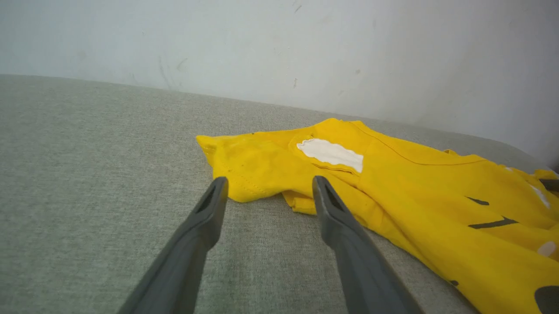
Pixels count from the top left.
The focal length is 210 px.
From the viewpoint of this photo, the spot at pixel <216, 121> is 0.25m away.
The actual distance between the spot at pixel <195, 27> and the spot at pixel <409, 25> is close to 0.40m.
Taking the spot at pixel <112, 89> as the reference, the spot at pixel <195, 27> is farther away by 0.10m.
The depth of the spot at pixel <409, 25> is 0.40m.
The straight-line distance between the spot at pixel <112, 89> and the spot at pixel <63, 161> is 0.16m.
